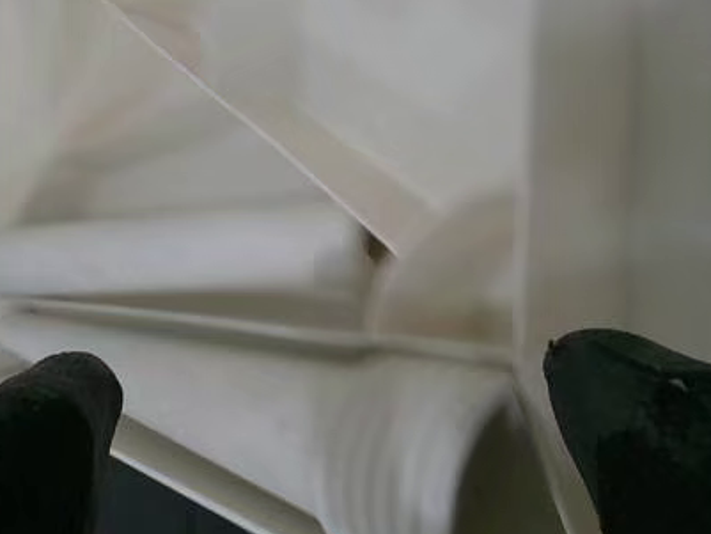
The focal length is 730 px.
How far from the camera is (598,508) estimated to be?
88 millimetres

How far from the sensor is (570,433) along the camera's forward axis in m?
0.095

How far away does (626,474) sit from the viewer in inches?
3.16

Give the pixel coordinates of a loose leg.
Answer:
(428, 483)

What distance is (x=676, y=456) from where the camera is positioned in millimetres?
74

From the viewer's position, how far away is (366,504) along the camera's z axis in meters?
0.126

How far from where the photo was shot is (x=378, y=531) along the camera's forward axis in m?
0.122

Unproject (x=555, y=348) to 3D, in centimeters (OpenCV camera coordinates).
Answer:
(2.8, 1.2, 10.5)

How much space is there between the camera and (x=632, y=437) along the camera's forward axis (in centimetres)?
8.1

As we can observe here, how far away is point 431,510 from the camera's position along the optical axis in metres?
0.114

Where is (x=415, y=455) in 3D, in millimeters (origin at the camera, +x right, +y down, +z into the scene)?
(10, 31, 121)
